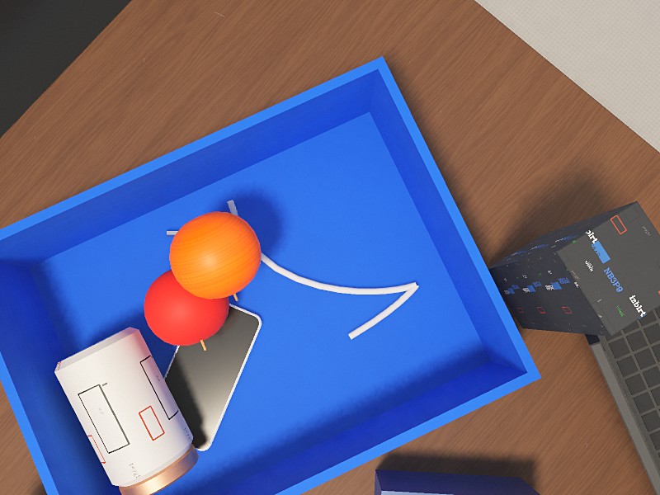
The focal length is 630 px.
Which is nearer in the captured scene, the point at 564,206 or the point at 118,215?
the point at 118,215

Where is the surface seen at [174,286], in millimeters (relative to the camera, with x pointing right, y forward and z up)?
(-137, 555, -35)

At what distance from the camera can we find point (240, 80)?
0.661m

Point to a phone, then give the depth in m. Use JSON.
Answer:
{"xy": [211, 374], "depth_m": 0.620}

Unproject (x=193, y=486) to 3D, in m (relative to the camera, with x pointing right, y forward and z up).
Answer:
(-0.134, 0.617, -0.234)

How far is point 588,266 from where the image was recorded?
0.438 meters

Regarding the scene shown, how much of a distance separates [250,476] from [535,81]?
1.637ft

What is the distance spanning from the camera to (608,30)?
53.46 inches

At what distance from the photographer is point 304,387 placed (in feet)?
2.055

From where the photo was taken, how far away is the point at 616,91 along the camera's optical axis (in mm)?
1344

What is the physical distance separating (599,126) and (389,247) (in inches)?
10.01

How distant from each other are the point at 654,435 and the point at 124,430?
1.635ft

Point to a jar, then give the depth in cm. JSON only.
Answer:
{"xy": [129, 413], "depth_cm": 53.6}

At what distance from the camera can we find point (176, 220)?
643 millimetres

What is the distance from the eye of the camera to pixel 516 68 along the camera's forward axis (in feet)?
2.175

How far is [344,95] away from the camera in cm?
56.6

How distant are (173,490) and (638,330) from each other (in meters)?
0.486

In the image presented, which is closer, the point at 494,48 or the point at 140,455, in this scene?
the point at 140,455
